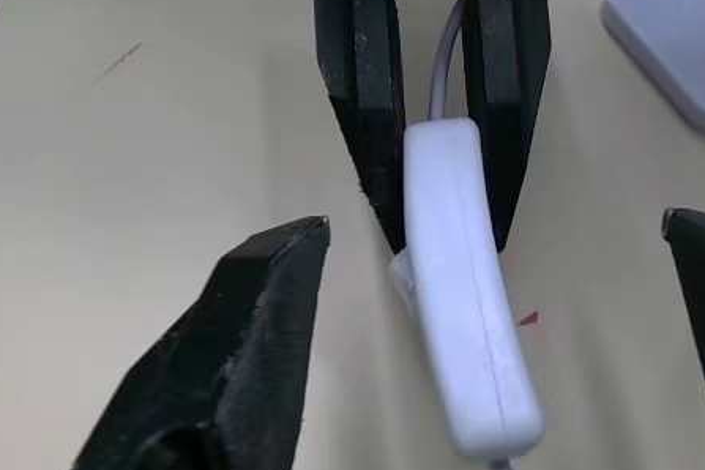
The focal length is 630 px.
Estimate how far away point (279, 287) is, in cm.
7.8
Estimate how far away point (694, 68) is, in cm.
22.3
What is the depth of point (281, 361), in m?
0.076
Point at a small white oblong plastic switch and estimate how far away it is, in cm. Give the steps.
Location: (464, 316)
Edge pixels: (424, 123), (500, 458)
Size in pixels = √((500 - 424)² + (458 - 123)²) = 344 px
True size ≈ 5.2 cm
Depth = focal length × true size / size in pixels = 630 × 5.2 / 344 = 9.5 cm
